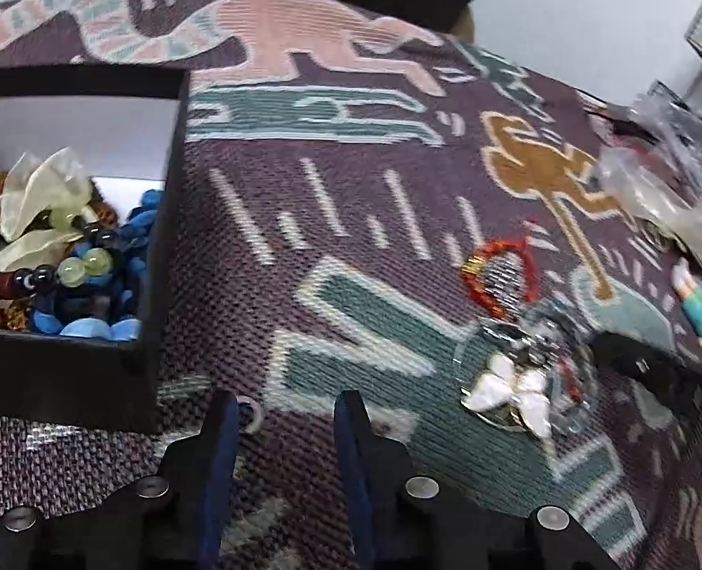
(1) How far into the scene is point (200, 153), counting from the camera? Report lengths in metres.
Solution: 0.201
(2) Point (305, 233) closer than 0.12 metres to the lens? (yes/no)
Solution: No
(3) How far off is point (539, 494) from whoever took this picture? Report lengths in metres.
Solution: 0.155
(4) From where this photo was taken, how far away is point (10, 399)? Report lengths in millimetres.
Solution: 94
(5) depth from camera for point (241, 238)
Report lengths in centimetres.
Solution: 17.9
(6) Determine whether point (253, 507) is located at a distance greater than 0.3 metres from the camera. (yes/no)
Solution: No
